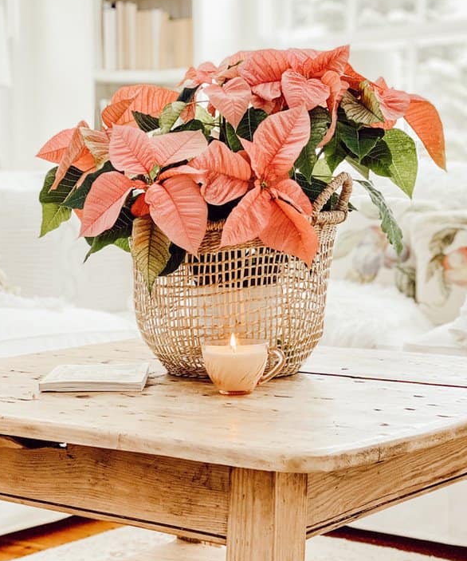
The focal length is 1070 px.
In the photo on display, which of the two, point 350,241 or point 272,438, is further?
point 350,241

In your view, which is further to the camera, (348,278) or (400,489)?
(348,278)

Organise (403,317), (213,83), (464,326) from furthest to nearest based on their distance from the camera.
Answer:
(403,317), (464,326), (213,83)

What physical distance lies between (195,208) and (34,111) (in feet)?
9.90

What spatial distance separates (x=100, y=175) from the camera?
50.7 inches

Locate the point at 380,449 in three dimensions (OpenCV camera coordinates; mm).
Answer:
(140, 160, 1016)

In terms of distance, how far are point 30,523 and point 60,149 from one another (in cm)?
113

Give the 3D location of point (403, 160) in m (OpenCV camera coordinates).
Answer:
(0.22, -0.16, 1.39)

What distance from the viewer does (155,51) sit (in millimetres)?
4394

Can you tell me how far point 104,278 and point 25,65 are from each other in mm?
1407

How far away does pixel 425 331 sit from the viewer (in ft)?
8.40

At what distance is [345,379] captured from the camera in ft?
4.68

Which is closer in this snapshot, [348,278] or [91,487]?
[91,487]

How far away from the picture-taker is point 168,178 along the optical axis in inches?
50.4

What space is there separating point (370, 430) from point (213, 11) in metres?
3.44

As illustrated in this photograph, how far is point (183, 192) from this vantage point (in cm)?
126

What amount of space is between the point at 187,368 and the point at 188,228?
235 millimetres

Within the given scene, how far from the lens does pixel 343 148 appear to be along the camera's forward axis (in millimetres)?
1402

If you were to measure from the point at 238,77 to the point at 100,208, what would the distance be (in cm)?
26

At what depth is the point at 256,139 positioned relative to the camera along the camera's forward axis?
1.27 metres

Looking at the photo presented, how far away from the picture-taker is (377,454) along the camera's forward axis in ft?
3.32

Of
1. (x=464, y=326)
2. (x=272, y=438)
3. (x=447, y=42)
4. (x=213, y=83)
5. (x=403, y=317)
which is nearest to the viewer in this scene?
(x=272, y=438)

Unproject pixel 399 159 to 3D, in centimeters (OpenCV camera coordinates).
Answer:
(22, -16, 139)
